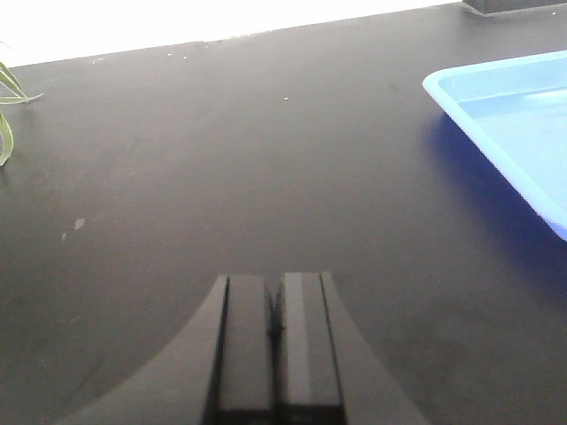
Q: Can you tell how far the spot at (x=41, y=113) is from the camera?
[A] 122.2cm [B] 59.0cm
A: B
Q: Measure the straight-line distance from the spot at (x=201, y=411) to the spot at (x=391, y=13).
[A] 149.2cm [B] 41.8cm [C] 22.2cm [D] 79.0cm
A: D
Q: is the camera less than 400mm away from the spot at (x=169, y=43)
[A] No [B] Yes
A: A
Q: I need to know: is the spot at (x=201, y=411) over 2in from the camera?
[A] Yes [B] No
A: A
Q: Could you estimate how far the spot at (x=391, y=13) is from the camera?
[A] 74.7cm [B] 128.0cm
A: A
